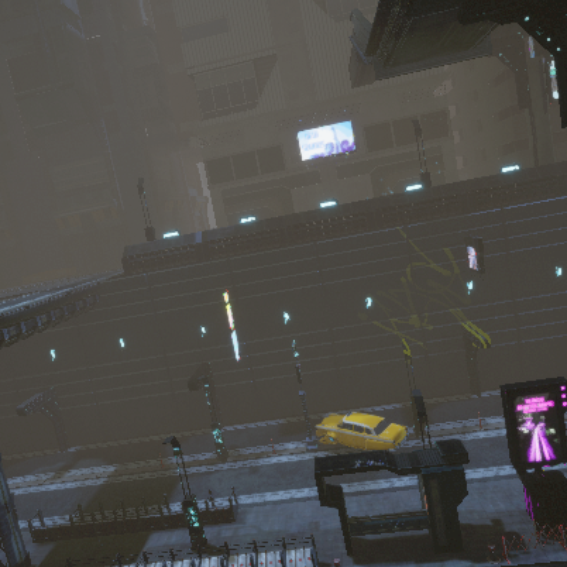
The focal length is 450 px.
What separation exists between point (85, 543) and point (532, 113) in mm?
37755

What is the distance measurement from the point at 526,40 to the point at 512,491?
114ft

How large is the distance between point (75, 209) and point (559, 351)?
43.8 meters

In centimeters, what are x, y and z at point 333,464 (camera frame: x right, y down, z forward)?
(201, 734, 1860)

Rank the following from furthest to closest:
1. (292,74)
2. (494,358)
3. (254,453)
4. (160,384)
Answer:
(292,74) > (160,384) > (494,358) > (254,453)

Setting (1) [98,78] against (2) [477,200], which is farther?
(1) [98,78]

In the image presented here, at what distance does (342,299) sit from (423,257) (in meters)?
6.02

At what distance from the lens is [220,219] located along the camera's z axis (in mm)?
45657

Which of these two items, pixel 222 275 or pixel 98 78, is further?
pixel 98 78

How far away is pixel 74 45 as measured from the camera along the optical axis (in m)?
41.2

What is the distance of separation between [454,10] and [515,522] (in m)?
20.2

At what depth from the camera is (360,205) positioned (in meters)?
30.5

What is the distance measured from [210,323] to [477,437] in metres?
18.1

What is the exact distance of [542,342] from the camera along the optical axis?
98.6 ft

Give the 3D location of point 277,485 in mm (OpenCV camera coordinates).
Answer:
(-378, 10818, 24495)

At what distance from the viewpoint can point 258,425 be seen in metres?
32.1

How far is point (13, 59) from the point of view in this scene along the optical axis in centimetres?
4158

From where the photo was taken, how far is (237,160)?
147 ft

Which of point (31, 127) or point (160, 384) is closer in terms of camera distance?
point (160, 384)

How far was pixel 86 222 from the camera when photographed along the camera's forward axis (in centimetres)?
4574

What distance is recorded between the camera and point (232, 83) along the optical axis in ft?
145

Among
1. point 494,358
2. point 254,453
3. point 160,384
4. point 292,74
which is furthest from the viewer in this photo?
point 292,74

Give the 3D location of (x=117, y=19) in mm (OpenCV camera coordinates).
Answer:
(-17273, -27531, 45758)
